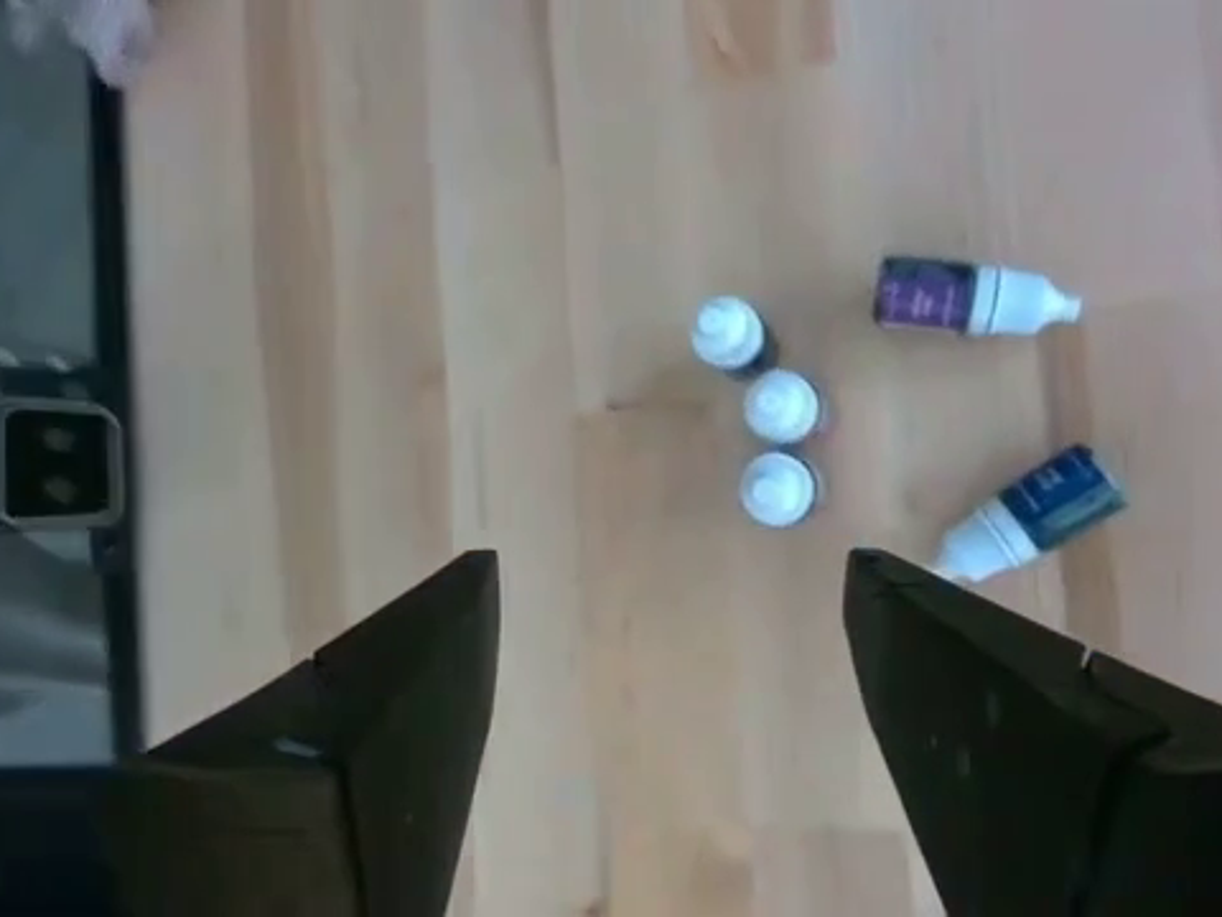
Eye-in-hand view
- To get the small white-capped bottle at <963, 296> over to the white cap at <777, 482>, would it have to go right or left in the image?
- Left.
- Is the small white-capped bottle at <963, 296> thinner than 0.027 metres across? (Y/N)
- Y.
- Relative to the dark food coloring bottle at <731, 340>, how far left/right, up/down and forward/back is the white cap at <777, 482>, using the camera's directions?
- Right by 0.011 metres, down by 0.035 metres and back by 0.001 metres.
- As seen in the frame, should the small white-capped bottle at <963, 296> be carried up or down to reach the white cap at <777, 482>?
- Down.
